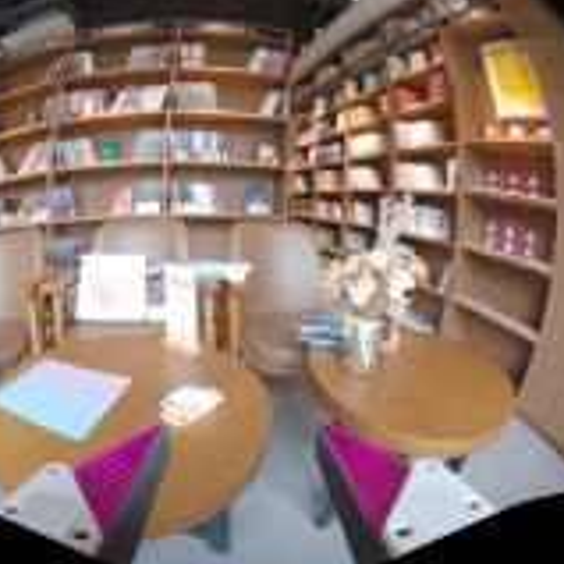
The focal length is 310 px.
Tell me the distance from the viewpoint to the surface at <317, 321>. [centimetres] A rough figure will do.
88 cm
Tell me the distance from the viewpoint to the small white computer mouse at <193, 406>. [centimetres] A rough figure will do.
47 cm
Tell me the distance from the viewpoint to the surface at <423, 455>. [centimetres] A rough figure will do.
47 cm
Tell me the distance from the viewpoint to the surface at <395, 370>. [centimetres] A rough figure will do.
71 cm
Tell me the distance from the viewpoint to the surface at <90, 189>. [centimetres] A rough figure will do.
198 cm
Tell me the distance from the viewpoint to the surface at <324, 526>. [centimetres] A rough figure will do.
71 cm
